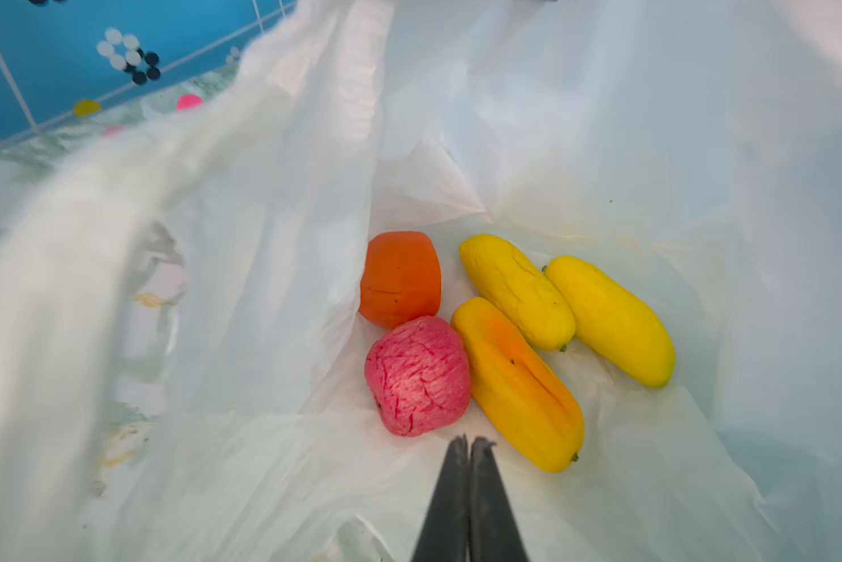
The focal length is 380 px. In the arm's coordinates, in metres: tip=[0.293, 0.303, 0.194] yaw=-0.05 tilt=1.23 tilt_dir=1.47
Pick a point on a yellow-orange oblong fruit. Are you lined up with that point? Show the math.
Yellow-orange oblong fruit: pixel (520, 392)
Where the gripper would land if it went straight down: (420, 555)
Gap right in the image ~ 0.059 m
Gap up in the image ~ 0.077 m
Image right, in the arm's axes = (cos(yaw), sin(yaw)) = (cos(-0.05), sin(-0.05)) = (0.999, -0.050)
Image up, in the arm's axes = (-sin(yaw), cos(yaw)) = (0.050, 0.999)
Move = gap right * image right + gap up * image up = 0.059 * (0.999, -0.050) + 0.077 * (0.050, 0.999) = (0.063, 0.074) m
New position = tip + move = (0.293, 0.303) + (0.063, 0.074) = (0.356, 0.377) m
Length of the move = sqrt(0.063**2 + 0.074**2) = 0.097 m
Lined up (within 0.02 m)? 0.097 >= 0.02, so no
